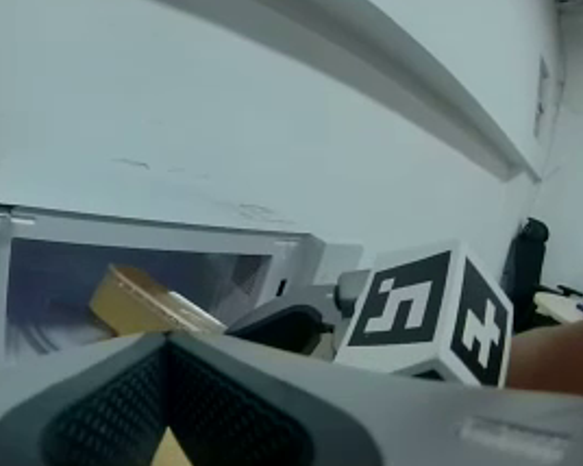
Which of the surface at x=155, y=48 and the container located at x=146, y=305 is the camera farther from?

The surface at x=155, y=48

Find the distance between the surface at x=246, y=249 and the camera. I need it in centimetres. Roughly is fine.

36 cm

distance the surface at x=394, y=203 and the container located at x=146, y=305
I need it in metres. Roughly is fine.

1.18 m

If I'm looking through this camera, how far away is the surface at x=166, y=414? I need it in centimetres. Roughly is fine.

10 cm

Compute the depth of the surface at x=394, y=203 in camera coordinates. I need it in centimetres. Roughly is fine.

132 cm

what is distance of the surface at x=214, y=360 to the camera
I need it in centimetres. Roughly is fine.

9 cm

